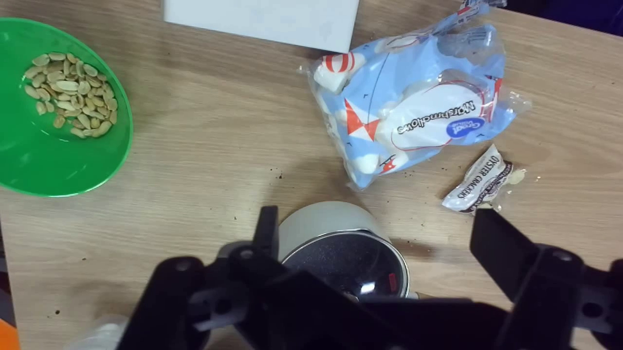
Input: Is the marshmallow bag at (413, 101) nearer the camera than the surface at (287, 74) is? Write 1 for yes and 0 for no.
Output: 1
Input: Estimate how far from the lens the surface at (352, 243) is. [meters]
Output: 0.395 m
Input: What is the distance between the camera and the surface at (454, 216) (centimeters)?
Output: 50.9 cm
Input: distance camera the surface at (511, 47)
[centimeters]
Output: 41.2 cm
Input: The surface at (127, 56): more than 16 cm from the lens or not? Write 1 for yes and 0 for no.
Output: 1
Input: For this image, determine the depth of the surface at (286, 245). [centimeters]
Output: 39.8 cm
